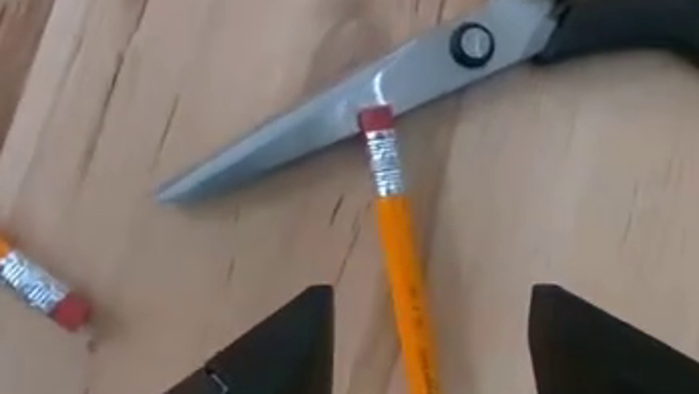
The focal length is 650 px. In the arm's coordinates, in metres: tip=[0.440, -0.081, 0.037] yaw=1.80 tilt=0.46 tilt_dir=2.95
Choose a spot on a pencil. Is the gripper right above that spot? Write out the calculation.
Pencil: at (41, 292)
Going straight down, the gripper lands at: (406, 305)
Gap right in the image: about -0.073 m
Gap up in the image: about 0.004 m
Image right, in the arm's axes = (cos(yaw), sin(yaw)) = (cos(1.80), sin(1.80)) = (-0.227, 0.974)
Image up, in the arm's axes = (-sin(yaw), cos(yaw)) = (-0.974, -0.227)
Move = gap right * image right + gap up * image up = -0.073 * (-0.227, 0.974) + 0.004 * (-0.974, -0.227) = (0.013, -0.072) m
Goal = tip + move = (0.440, -0.081) + (0.013, -0.072) = (0.453, -0.153) m
Distance to move = sqrt(0.013^2 + (-0.072)^2) = 0.073 m
Lined up (within 0.02 m)? 0.073 >= 0.02, so no
